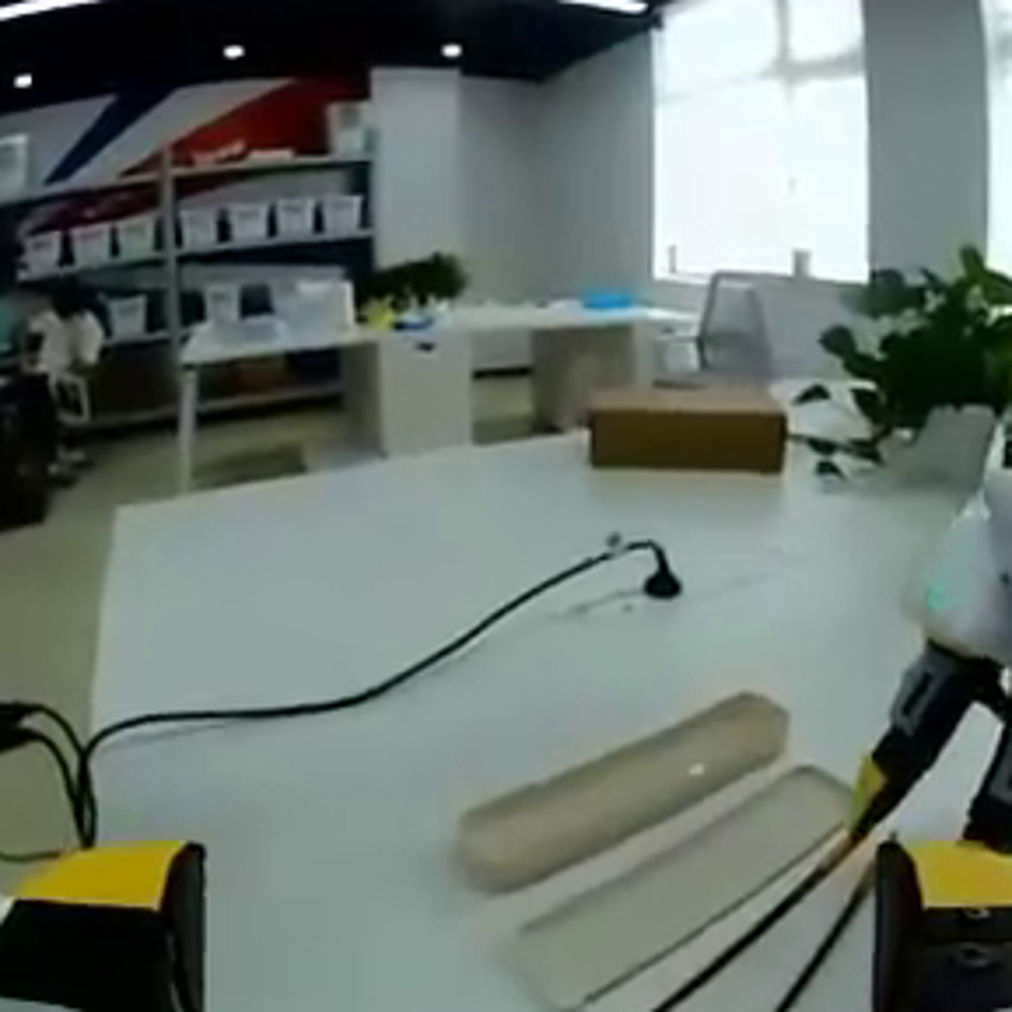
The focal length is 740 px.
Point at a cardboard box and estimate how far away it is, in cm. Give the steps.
Location: (726, 432)
Edges: (590, 428), (786, 428)
Size in pixels = 786 − 590 = 196 px
Actual size ≈ 29.9 cm
Distance = focal length × actual size ÷ size in pixels = 740 × 29.9 ÷ 196 = 112.9 cm
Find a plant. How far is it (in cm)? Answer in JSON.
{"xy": [961, 337], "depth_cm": 99.8}
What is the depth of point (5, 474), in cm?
313.9
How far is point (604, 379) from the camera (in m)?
3.571
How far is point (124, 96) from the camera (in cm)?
434.5
